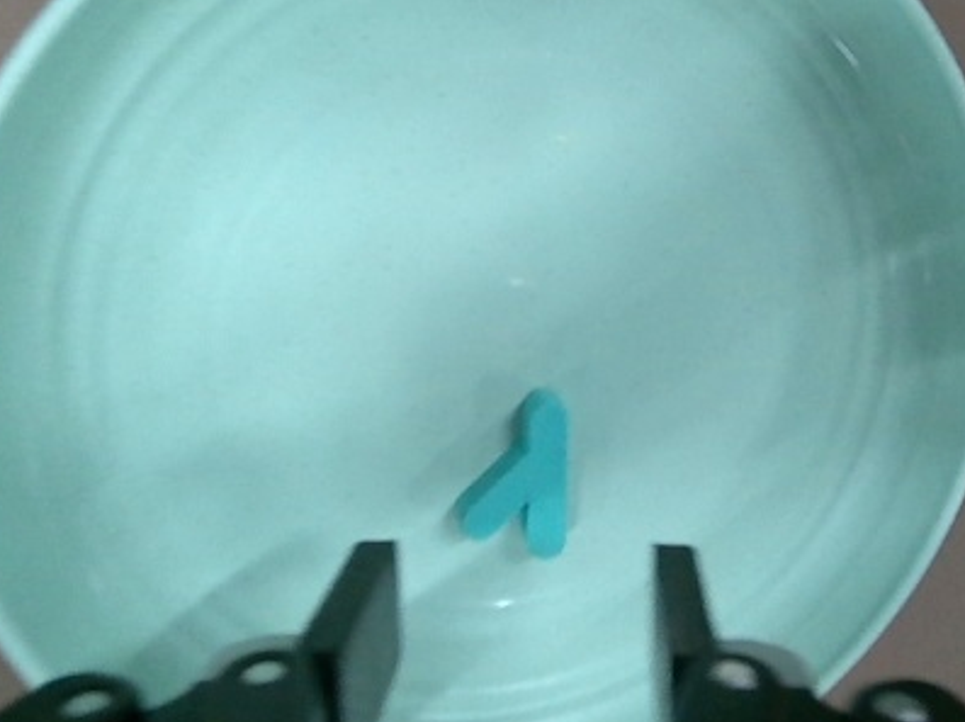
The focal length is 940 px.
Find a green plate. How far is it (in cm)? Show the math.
Pixel: (246, 108)
Endpoints: (4, 66), (934, 554)
Apparent size = √((934 - 4)² + (554 - 66)²) = 1050 px
Real size ≈ 19.9 cm
Depth = focal length × real size / apparent size = 940 × 19.9 / 1050 = 17.8 cm
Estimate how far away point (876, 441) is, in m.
0.214
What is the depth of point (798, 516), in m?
0.216
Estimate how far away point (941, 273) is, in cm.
20.2
